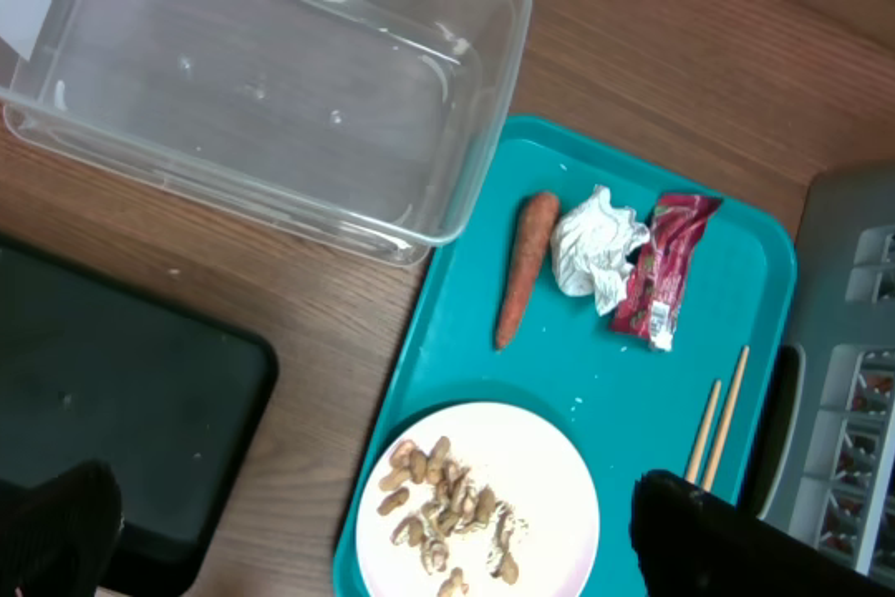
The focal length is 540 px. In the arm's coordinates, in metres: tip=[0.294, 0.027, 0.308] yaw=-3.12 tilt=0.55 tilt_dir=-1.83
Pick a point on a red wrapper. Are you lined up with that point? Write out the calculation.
Red wrapper: pixel (647, 314)
Going straight down, the gripper lands at: (304, 372)
Gap right in the picture ≈ 0.264 m
Gap up in the picture ≈ 0.046 m
Picture right, in the arm's axes = (cos(yaw), sin(yaw)) = (cos(-3.12), sin(-3.12)) = (-1.000, -0.022)
Picture up, in the arm's axes = (-sin(yaw), cos(yaw)) = (0.022, -1.000)
Move = gap right × picture right + gap up × picture up = 0.264 × (-1.000, -0.022) + 0.046 × (0.022, -1.000) = (-0.263, -0.052) m
New position = tip + move = (0.294, 0.027) + (-0.263, -0.052) = (0.031, -0.025) m
Distance to move = √((-0.263)² + (-0.052)²) = 0.268 m
Lined up (within 0.02 m)? 0.268 ≥ 0.02, so no
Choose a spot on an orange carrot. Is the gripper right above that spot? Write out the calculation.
Orange carrot: pixel (539, 213)
Going straight down, the gripper lands at: (304, 372)
Gap right in the picture ≈ 0.174 m
Gap up in the picture ≈ 0.121 m
Picture right, in the arm's axes = (cos(yaw), sin(yaw)) = (cos(-3.12), sin(-3.12)) = (-1.000, -0.022)
Picture up, in the arm's axes = (-sin(yaw), cos(yaw)) = (0.022, -1.000)
Move = gap right × picture right + gap up × picture up = 0.174 × (-1.000, -0.022) + 0.121 × (0.022, -1.000) = (-0.171, -0.125) m
New position = tip + move = (0.294, 0.027) + (-0.171, -0.125) = (0.123, -0.098) m
Distance to move = √((-0.171)² + (-0.125)²) = 0.212 m
Lined up (within 0.02 m)? 0.212 ≥ 0.02, so no
